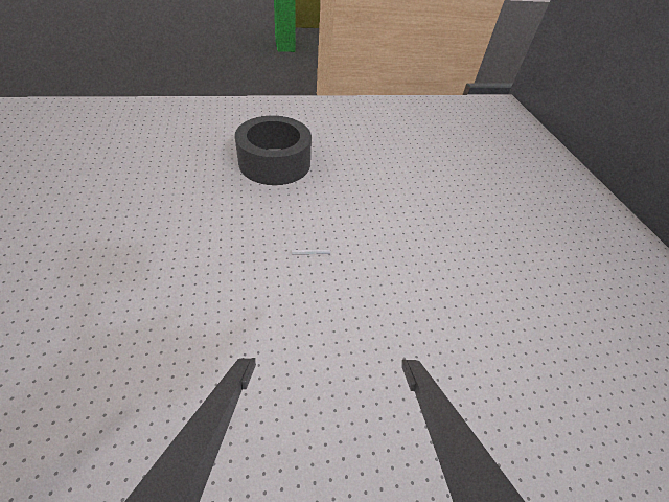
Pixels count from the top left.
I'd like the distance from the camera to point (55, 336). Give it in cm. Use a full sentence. Point (55, 336) is at a depth of 35 cm.
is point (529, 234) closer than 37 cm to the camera no
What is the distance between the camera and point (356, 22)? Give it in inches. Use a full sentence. From the lens, point (356, 22) is about 73 in away.
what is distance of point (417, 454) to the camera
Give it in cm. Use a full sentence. From where the picture was taken, point (417, 454) is about 31 cm away.
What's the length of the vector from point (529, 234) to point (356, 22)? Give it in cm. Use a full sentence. Measured in 3D, the distance from point (529, 234) to point (356, 22) is 179 cm.
